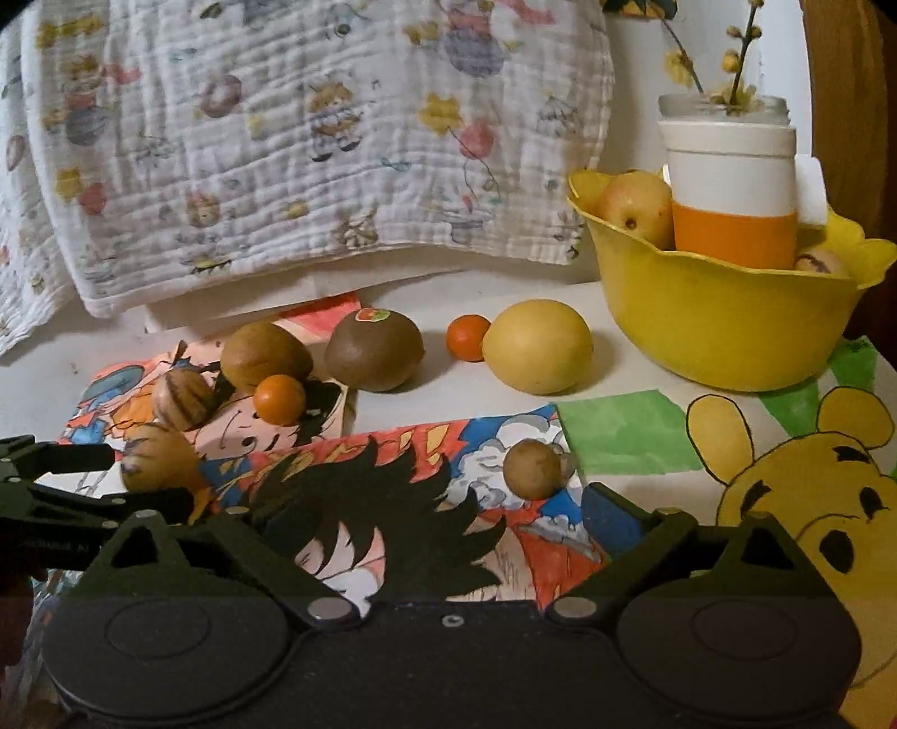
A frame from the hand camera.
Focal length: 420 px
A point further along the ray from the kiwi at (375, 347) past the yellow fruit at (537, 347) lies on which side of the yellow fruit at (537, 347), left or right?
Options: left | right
right
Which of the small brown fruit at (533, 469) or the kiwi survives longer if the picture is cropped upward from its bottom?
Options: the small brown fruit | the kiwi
the kiwi
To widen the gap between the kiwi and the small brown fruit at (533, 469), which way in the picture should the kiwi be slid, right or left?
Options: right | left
left
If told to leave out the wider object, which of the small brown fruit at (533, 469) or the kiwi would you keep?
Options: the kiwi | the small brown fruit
the small brown fruit
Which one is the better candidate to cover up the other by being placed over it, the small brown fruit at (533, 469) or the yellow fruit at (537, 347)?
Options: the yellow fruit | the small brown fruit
the yellow fruit
